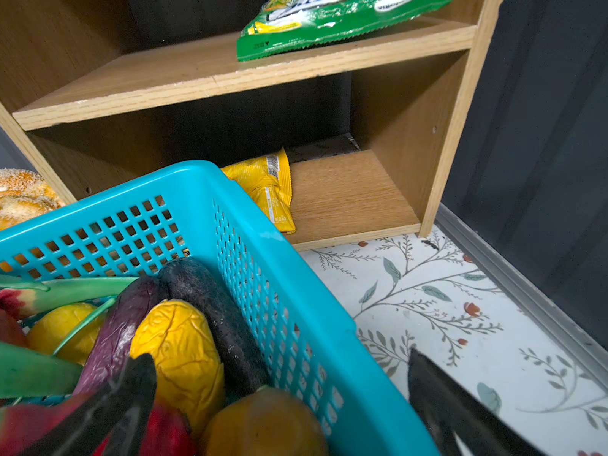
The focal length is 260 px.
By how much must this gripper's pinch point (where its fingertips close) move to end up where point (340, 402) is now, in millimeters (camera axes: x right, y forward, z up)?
(22, -2, -9)

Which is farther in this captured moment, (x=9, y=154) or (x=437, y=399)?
(x=9, y=154)

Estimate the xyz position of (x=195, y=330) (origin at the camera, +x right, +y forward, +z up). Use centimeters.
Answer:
(-6.2, 14.1, -5.4)

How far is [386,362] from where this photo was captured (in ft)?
0.651

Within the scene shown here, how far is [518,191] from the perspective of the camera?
0.268 m

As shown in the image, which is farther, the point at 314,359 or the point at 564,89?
the point at 564,89

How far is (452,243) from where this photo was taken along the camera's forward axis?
26.9cm

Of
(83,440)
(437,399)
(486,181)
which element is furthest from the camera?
(486,181)

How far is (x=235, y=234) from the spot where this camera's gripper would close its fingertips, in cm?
8.3

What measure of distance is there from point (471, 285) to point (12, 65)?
37.7 cm

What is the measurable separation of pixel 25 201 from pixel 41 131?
0.304ft

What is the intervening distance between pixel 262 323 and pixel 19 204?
251mm

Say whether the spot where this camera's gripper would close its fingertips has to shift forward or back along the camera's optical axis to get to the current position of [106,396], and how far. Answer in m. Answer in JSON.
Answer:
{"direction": "back", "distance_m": 0.027}

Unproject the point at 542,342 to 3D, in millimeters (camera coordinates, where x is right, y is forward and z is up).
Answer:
(170, 202, -77)

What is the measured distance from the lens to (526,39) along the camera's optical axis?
0.226 metres

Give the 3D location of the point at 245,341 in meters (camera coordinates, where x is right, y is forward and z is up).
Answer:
(-0.038, 0.163, -0.068)

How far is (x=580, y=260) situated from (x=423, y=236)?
0.383 feet

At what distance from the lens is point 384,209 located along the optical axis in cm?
28.7

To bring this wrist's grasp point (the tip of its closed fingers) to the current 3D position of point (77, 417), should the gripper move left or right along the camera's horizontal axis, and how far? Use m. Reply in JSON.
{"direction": "left", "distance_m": 0.048}

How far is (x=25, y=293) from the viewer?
0.504 ft

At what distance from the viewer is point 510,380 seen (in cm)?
18.6

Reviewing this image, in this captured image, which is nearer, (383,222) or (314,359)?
(314,359)

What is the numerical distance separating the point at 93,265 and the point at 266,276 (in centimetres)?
16.0

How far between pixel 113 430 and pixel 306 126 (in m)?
0.447

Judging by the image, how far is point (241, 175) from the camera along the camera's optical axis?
0.971 feet

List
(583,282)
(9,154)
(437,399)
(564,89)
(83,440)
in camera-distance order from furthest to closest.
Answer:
1. (9,154)
2. (583,282)
3. (564,89)
4. (437,399)
5. (83,440)

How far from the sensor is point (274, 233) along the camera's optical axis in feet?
0.443
